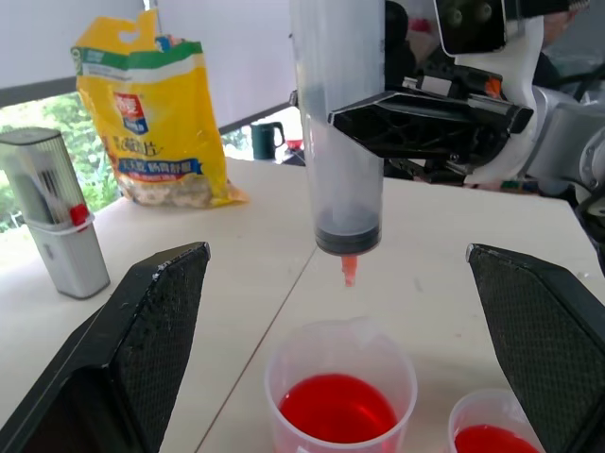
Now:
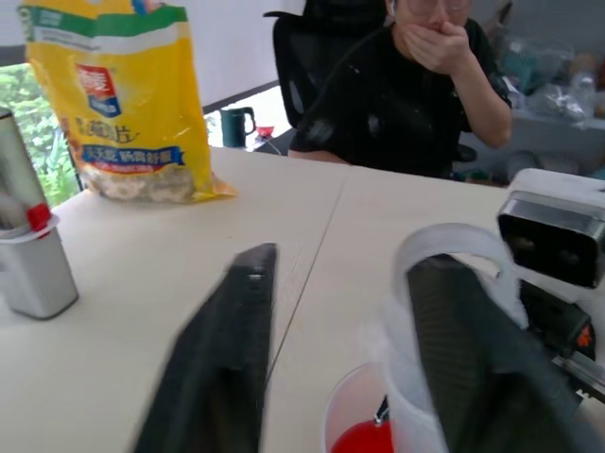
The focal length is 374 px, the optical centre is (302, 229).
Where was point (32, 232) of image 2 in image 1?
[73, 226]
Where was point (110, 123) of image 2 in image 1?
[140, 139]
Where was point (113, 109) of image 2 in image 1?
[142, 128]
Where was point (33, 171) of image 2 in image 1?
[76, 179]
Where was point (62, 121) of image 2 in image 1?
[103, 139]
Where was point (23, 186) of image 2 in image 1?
[67, 190]
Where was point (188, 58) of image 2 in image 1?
[204, 83]
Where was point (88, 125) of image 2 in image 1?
[123, 141]
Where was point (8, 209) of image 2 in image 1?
[55, 207]
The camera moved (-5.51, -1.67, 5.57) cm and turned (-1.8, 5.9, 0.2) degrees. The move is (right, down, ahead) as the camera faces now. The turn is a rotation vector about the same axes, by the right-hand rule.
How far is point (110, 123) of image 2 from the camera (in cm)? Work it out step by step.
Match in image 1: (140, 139)
Lens distortion: small
Without the rotation = (140, 139) rotated by (1.8, -5.9, -0.2) degrees = (90, 122)
Disparity in x = 90 − 110 = -20 px
Pixels from centre = 90 − 302 = -212 px
Depth = (focal length × move right − pixels from centre × move ahead) / disparity = (374 × (-5.51) − (-212) × 5.57) / (-20) = (-2060.74 − (-1180.84)) / (-20) = -879.9 / (-20) = 44.0 cm
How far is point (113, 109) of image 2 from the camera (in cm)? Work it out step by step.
Match in image 1: (142, 128)
Lens distortion: small
Without the rotation = (142, 128) rotated by (1.8, -5.9, -0.2) degrees = (92, 110)
Disparity in x = 92 − 113 = -21 px
Pixels from centre = 92 − 302 = -210 px
Depth = (focal length × move right − pixels from centre × move ahead) / disparity = (374 × (-5.51) − (-210) × 5.57) / (-21) = (-2060.74 − (-1169.7)) / (-21) = -891.04 / (-21) = 42.4 cm
